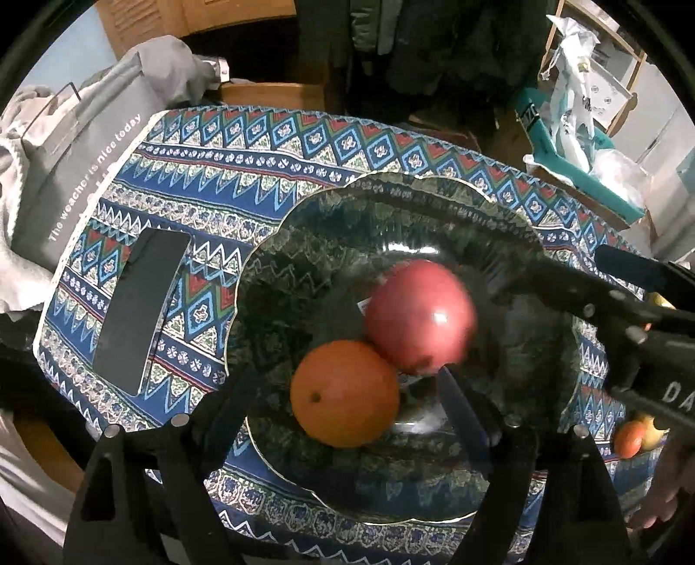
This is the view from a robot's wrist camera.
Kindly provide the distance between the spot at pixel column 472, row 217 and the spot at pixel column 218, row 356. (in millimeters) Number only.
230
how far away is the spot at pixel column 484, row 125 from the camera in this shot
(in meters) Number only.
0.533
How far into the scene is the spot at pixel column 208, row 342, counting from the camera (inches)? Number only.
7.6
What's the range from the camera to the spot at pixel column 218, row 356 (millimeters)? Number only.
190
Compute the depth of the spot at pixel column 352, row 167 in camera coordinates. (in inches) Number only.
9.5
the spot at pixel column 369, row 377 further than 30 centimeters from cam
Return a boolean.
false
